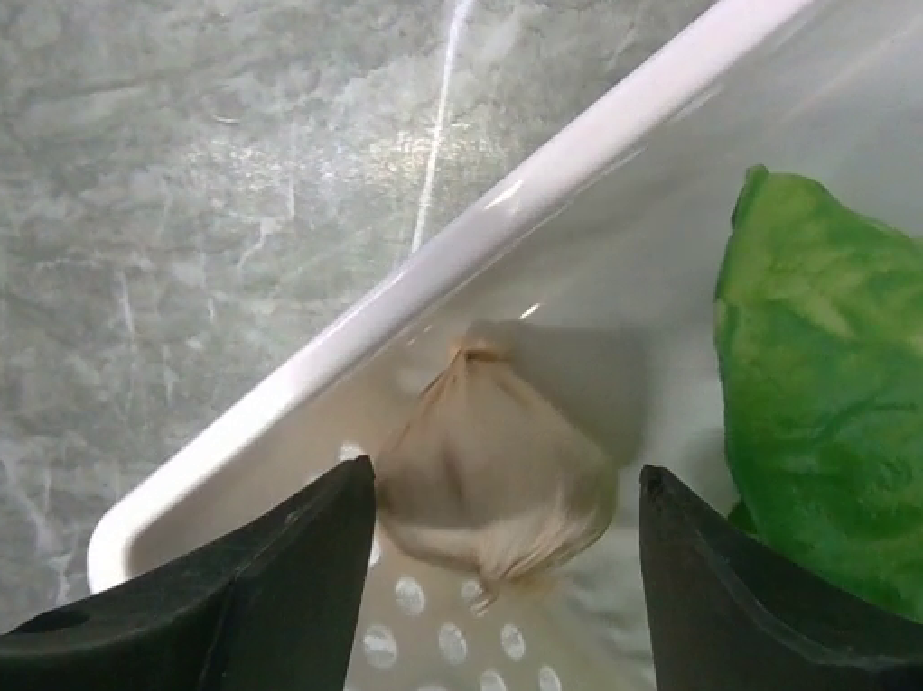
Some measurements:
Prompt: Give the distance from the end effector fingertips to the garlic bulb at (494, 480).
Response: 0.1 in

